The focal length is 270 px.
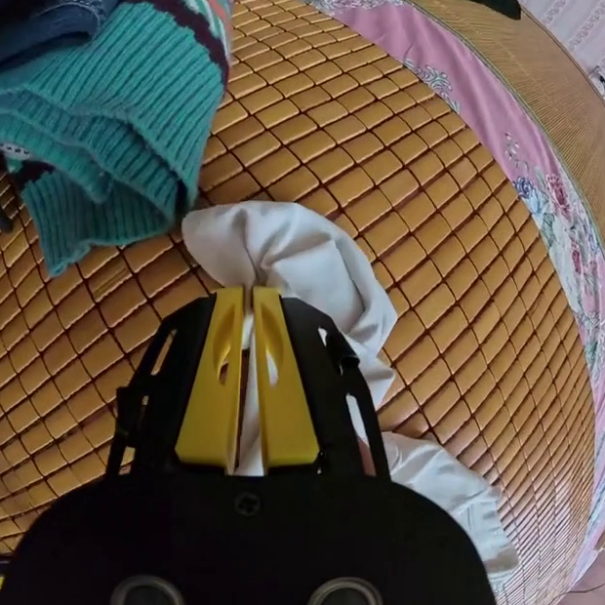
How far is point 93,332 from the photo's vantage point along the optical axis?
170 mm

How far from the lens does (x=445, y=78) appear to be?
252 mm

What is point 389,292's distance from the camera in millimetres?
214

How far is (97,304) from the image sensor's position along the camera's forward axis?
0.172m

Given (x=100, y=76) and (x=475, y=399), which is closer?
(x=100, y=76)

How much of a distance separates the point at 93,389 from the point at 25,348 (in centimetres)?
8.1

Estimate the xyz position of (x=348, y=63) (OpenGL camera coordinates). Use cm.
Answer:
(6.5, 25.6, -23.2)

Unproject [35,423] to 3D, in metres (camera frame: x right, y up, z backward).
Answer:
(-0.227, -0.115, -0.152)

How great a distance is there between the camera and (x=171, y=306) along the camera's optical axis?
183 mm

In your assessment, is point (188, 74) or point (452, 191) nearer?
point (188, 74)

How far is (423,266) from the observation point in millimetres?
220

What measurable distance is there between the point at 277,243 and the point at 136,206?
109 mm

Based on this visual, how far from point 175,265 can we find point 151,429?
0.153 m

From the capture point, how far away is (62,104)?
3.37 inches

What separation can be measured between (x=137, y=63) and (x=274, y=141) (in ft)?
0.421

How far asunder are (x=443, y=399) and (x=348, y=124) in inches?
10.03

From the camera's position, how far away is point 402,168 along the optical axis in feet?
0.744

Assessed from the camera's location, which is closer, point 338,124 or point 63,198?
point 63,198

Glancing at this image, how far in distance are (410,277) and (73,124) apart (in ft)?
0.847

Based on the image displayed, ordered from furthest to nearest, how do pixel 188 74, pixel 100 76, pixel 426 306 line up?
pixel 426 306 → pixel 188 74 → pixel 100 76

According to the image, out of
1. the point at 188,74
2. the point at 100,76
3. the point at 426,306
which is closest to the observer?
the point at 100,76

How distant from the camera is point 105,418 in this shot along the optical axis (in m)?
0.167

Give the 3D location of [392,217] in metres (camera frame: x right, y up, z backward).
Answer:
(0.077, 0.069, -0.219)
